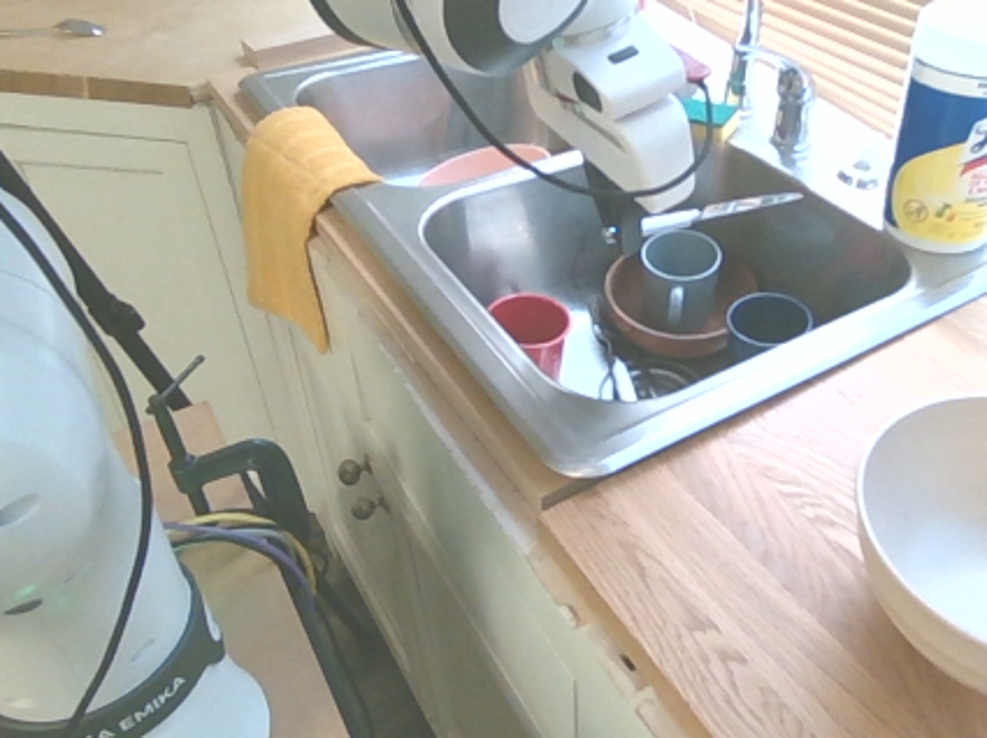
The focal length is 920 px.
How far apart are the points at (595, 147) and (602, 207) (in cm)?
8.2
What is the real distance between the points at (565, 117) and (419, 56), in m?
0.17
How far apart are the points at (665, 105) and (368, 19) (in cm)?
20.0
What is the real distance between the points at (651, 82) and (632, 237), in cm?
18.6
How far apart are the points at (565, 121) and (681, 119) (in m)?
0.13
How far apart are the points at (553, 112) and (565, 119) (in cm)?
2.2
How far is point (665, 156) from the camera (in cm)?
62.8
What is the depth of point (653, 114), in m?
0.62
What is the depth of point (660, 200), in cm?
64.4
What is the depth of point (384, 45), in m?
0.58
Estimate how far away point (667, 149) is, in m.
0.63
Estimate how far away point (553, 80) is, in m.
0.64
